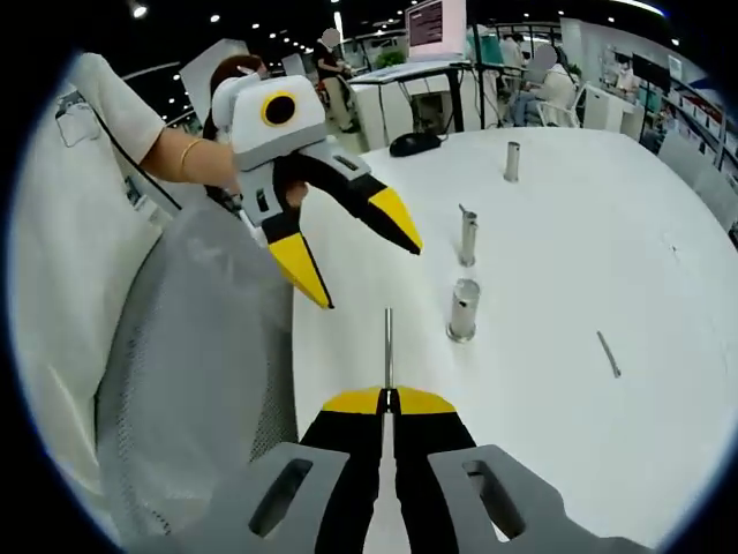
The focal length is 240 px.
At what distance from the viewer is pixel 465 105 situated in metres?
1.528

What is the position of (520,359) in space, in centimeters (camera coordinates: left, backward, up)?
(-11.9, -17.5, -6.7)

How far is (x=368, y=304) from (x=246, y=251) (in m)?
0.165

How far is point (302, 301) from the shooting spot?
266 mm

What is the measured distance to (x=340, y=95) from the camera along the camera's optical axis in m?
2.755

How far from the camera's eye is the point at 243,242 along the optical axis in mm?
264

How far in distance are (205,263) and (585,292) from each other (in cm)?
40.8

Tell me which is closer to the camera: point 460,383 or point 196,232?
point 460,383

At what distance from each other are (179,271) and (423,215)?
30.1cm

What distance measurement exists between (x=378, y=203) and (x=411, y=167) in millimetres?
303

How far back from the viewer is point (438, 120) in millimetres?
2063

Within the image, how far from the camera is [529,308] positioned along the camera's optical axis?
0.201 m

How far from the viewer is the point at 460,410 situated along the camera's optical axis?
16.5cm

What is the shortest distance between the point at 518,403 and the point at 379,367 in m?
0.123

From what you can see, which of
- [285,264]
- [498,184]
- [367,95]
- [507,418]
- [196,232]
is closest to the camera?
[285,264]

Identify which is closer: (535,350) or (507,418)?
(507,418)

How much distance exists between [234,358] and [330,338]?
109 millimetres

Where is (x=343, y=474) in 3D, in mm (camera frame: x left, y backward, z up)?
(9, -45, -48)

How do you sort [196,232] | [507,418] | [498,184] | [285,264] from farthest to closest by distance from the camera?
[498,184] > [196,232] > [507,418] > [285,264]

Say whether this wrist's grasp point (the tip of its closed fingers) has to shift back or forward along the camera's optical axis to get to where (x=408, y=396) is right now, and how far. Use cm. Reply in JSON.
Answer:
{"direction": "back", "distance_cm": 3.0}

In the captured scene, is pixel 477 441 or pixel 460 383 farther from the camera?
pixel 460 383

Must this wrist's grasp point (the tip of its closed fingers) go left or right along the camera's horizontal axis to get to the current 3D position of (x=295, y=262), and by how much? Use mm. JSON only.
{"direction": "left", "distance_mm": 51}

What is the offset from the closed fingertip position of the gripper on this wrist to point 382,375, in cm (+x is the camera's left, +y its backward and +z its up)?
(0.3, -7.2, -2.0)

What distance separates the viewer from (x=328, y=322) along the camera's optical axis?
9.55 inches

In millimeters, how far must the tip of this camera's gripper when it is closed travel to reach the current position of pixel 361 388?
78

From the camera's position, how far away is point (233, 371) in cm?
20.6

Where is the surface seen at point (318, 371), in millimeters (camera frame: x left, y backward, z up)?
(58, -211, -84)
